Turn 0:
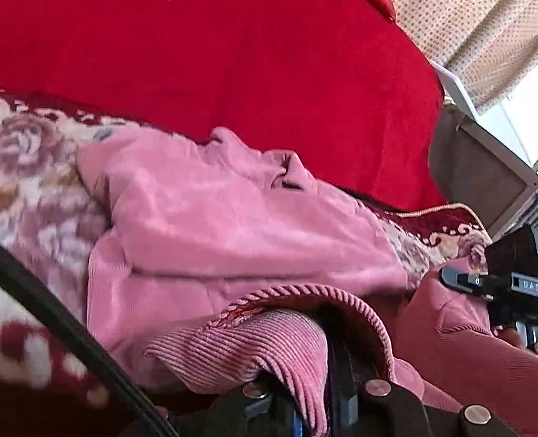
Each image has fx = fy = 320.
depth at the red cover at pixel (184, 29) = 459 mm
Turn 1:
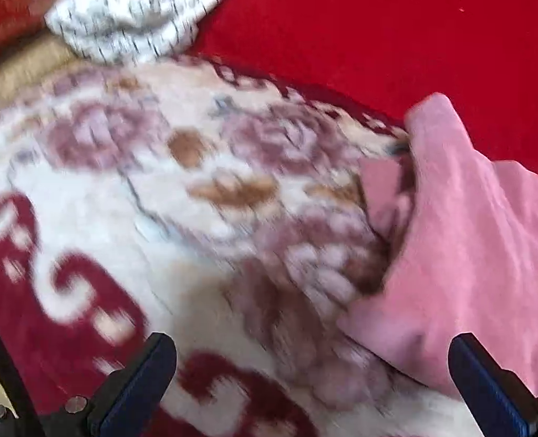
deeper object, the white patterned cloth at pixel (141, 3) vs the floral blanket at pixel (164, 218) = the white patterned cloth
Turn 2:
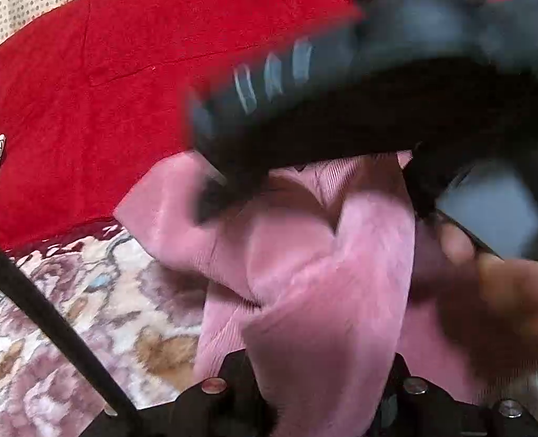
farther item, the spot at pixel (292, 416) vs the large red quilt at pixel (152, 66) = the large red quilt at pixel (152, 66)
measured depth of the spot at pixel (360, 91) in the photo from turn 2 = 66 mm
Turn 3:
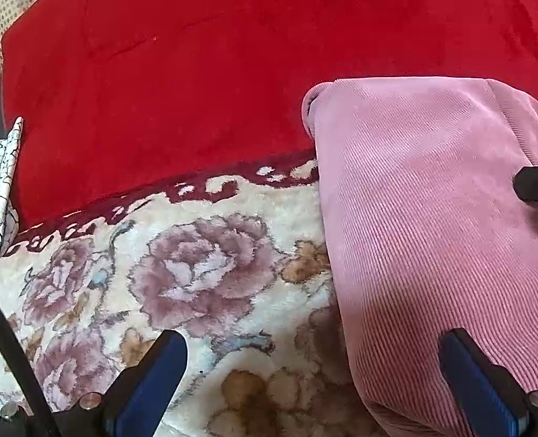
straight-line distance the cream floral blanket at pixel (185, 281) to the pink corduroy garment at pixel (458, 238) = 215 mm
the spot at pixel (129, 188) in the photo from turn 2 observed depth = 454 mm
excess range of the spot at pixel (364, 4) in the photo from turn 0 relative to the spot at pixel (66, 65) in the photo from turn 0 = 250 mm
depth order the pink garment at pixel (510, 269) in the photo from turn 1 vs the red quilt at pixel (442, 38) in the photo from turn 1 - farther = the red quilt
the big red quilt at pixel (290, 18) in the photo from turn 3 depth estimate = 409 mm
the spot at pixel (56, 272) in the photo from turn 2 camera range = 319 mm
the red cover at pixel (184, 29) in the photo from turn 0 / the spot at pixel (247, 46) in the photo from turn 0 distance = 119 mm
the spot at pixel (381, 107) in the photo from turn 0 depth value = 681 mm
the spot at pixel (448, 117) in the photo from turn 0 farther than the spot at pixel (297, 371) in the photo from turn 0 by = 1049 mm
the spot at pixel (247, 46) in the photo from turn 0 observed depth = 520 mm
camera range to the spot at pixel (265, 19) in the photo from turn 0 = 526 mm
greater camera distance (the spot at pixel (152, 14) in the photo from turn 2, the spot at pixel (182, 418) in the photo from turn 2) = the spot at pixel (152, 14) in the photo from turn 2
